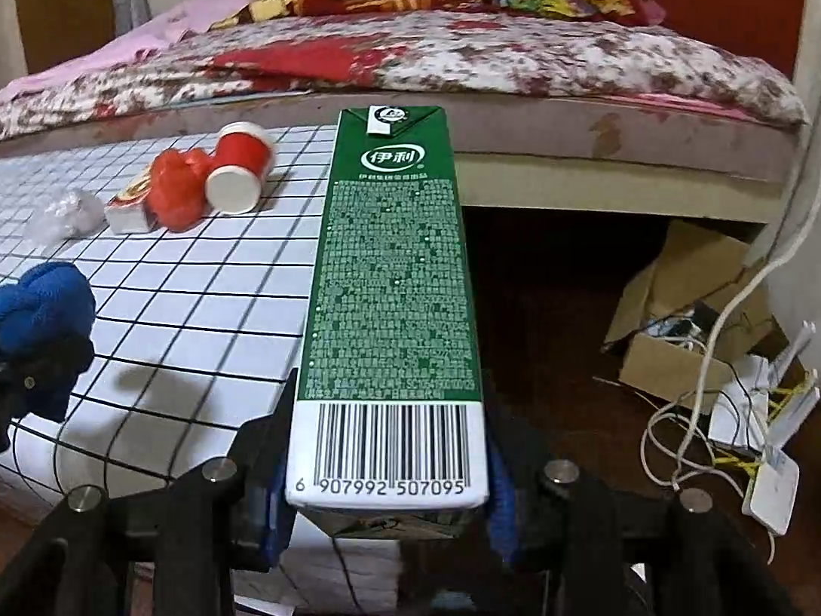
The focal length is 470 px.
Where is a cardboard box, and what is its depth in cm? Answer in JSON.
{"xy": [387, 433], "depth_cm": 8.2}
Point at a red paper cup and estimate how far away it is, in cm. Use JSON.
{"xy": [245, 151], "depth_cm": 43.2}
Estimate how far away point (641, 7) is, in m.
1.10
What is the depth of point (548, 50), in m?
0.65
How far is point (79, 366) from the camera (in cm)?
16.2
